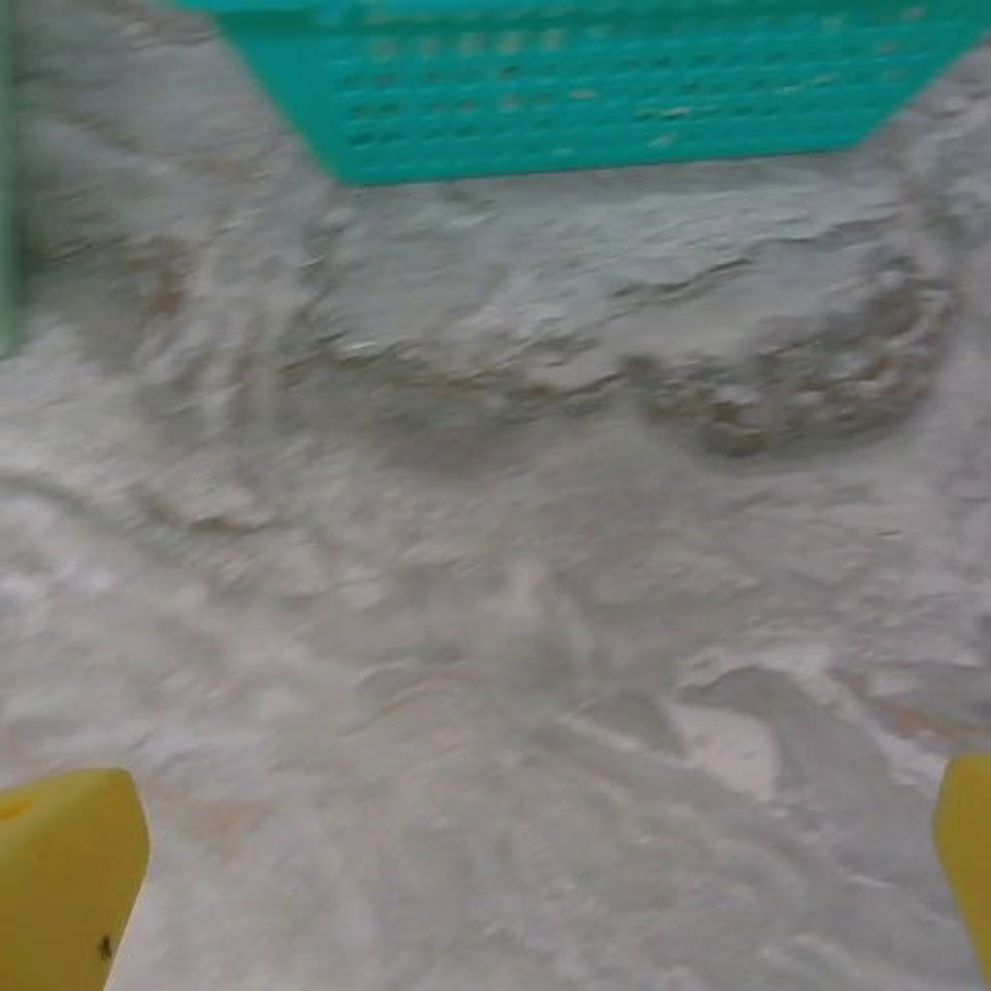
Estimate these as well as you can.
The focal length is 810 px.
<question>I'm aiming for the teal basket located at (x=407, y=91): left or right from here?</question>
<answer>Left.</answer>
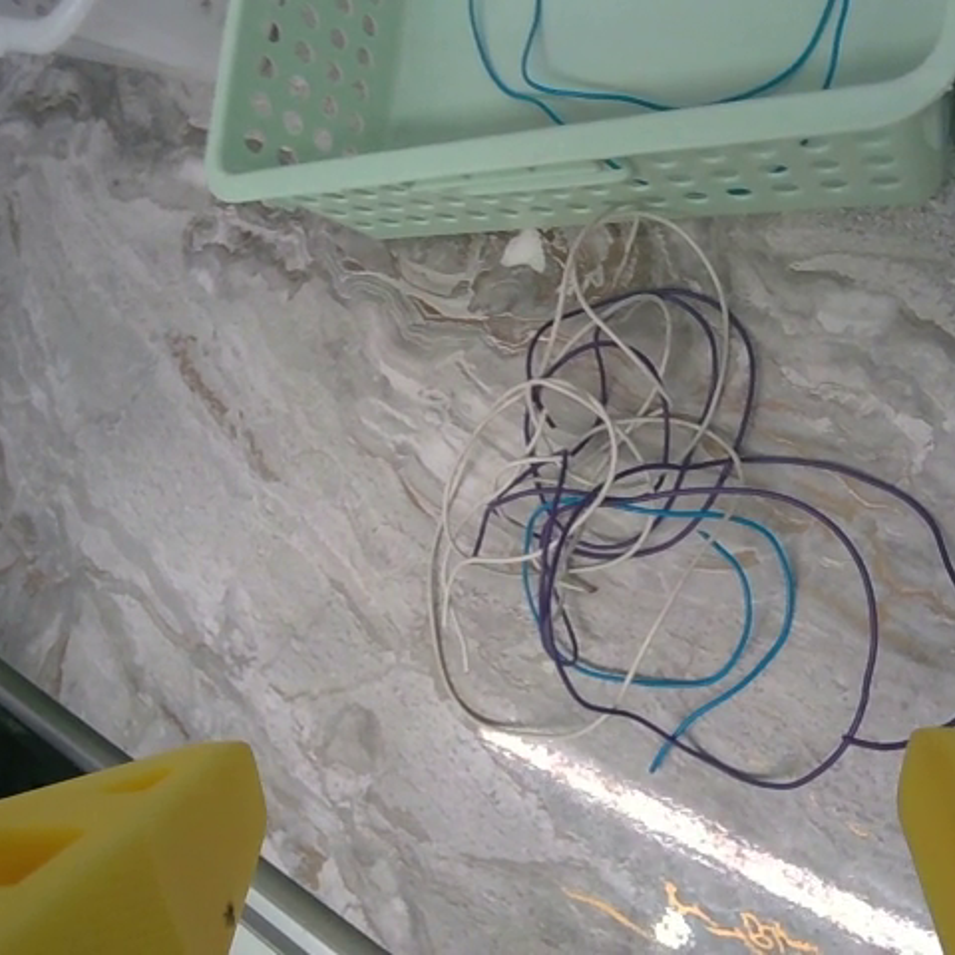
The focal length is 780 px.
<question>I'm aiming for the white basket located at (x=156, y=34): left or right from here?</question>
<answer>Left.</answer>
